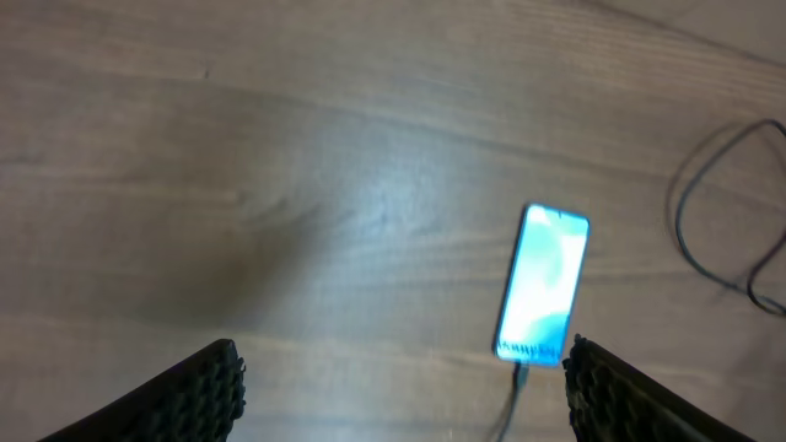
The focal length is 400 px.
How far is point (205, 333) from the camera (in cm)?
34.1
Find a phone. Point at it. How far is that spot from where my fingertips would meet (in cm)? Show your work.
Where the fingertips would meet: at (389, 362), depth: about 9.5 cm
Phone: at (544, 285), depth: about 40.4 cm
Forward = object depth - fingertip depth = 40.4 - 9.5 = 30.9 cm
Right of the fingertips: about 15.4 cm
Down from the fingertips: about 3.1 cm
Distance = sqrt(forward^2 + right^2 + down^2) = sqrt(30.9^2 + 15.4^2 + 3.1^2) = 34.7 cm
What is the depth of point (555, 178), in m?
0.410
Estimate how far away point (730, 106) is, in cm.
45.9
